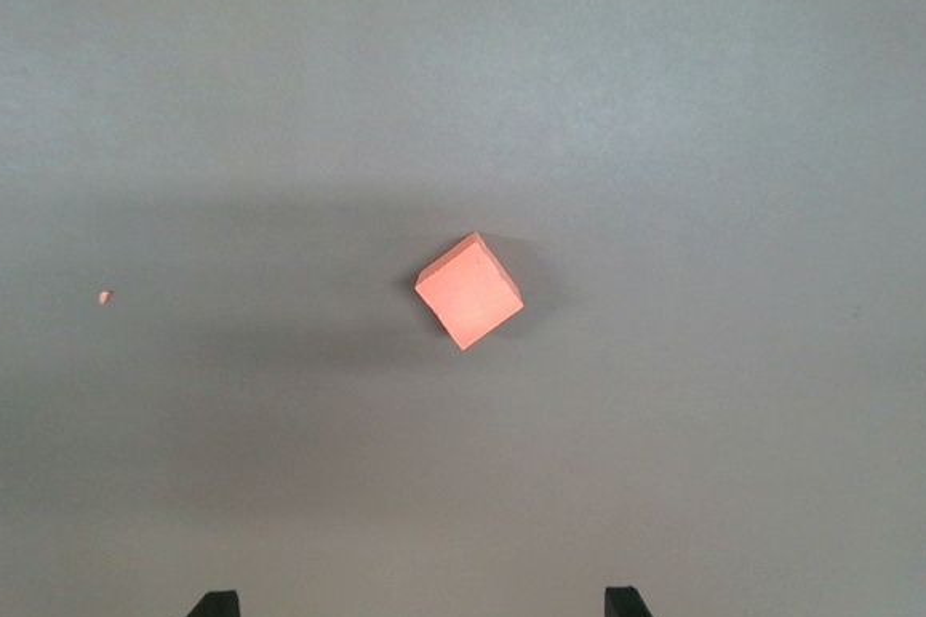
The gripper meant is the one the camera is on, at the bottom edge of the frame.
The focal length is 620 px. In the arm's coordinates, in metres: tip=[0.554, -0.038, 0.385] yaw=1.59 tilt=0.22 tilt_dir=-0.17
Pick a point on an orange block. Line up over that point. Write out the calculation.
Orange block: pixel (466, 286)
Where the gripper would land: (464, 307)
Gap right in the image ≈ 0.001 m
Gap up in the image ≈ 0.016 m
Image right, in the arm's axes = (cos(yaw), sin(yaw)) = (cos(1.59), sin(1.59)) = (-0.019, 1.000)
Image up, in the arm's axes = (-sin(yaw), cos(yaw)) = (-1.000, -0.019)
Move = gap right × image right + gap up × image up = 0.001 × (-0.019, 1.000) + 0.016 × (-1.000, -0.019) = (-0.016, 0.001) m
Target = tip + move = (0.554, -0.038) + (-0.016, 0.001) = (0.538, -0.037) m
Distance to move = √((-0.016)² + 0.001²) = 0.016 m
Lined up to begin with (within 0.02 m)? 0.016 < 0.02, so yes
